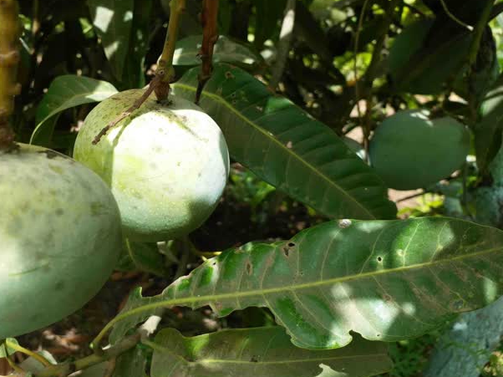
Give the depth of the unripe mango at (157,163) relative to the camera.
~46 cm.

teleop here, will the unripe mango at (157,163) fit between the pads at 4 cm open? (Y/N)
N.

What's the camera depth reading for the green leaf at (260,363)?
~49 cm.

